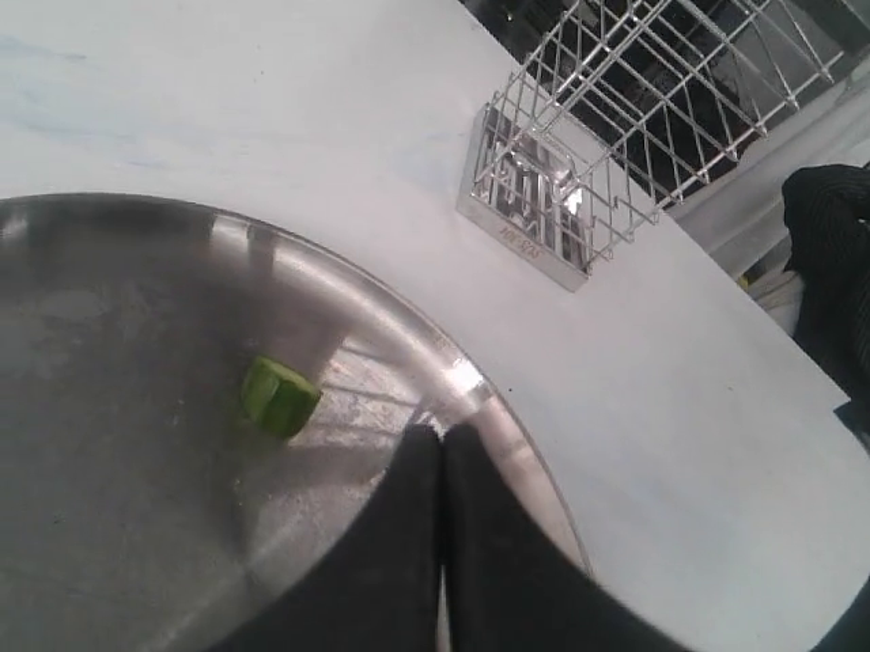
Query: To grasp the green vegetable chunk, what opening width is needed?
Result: 25 mm
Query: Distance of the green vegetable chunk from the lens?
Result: 224 mm
